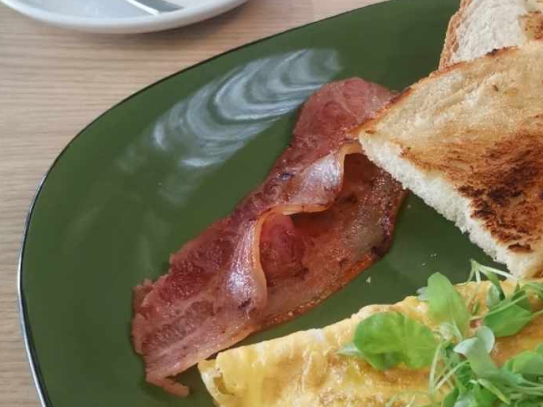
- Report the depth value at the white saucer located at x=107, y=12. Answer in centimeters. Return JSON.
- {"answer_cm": 63.0}
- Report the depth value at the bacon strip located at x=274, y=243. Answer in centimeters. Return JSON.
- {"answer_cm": 53.9}
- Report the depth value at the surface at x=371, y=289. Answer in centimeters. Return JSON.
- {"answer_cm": 53.9}
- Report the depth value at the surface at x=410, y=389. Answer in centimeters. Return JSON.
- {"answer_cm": 48.7}
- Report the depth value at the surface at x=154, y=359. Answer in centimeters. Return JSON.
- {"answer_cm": 50.1}
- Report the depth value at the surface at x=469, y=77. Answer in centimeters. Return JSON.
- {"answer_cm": 57.4}
